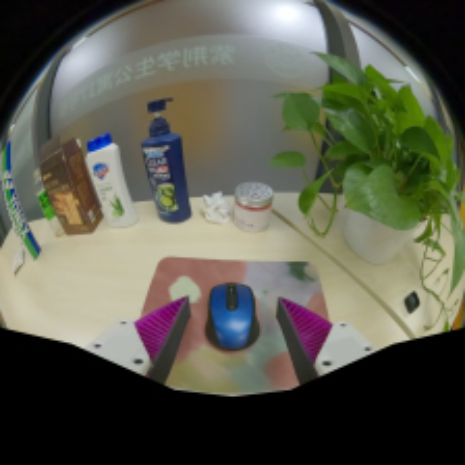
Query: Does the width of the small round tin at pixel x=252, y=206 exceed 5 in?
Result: no
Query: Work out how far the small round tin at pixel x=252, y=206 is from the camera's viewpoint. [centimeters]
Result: roughly 30.2 cm
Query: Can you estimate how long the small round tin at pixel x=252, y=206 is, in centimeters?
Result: roughly 8.8 cm
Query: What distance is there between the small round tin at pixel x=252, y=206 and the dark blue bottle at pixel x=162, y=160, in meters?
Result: roughly 0.168 m
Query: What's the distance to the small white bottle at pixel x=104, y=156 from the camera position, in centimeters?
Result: roughly 24.1 cm
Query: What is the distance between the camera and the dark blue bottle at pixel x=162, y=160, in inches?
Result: roughly 10.5 in
